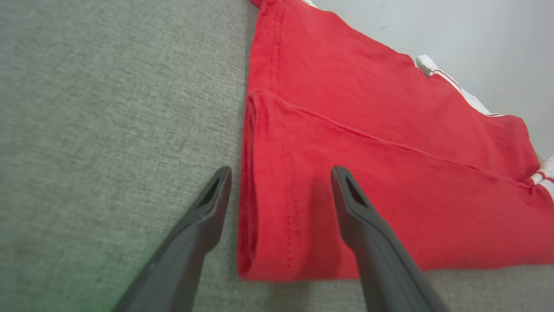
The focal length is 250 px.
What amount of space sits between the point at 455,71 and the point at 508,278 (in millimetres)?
588

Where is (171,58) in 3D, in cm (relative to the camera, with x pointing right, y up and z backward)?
(-5.3, 4.9, -12.5)

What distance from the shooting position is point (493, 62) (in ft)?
1.894

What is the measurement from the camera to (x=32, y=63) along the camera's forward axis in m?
0.092

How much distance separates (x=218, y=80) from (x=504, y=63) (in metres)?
0.751

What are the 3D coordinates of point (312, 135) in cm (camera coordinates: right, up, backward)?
(2.0, 1.1, -13.7)

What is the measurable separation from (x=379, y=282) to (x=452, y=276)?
0.120m

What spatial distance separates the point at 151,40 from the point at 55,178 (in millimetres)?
83

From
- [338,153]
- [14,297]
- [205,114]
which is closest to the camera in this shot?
[14,297]

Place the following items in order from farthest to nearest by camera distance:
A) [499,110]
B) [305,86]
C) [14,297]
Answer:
[499,110] → [305,86] → [14,297]

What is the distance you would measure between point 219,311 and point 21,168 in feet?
0.257

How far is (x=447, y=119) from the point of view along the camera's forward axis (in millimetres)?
253

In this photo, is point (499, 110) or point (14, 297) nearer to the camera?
point (14, 297)

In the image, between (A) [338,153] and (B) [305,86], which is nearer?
(A) [338,153]

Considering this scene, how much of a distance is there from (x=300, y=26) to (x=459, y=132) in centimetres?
18.9

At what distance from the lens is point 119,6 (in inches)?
5.12

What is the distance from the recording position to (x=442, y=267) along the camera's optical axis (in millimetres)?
140

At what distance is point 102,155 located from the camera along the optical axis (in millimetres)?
87

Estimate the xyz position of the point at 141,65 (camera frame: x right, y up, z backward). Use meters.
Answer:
(-0.062, 0.042, -0.115)

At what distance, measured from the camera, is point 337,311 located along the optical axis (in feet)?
0.320

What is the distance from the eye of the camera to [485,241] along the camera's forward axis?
159 millimetres

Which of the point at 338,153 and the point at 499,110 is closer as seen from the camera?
the point at 338,153

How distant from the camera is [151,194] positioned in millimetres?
88
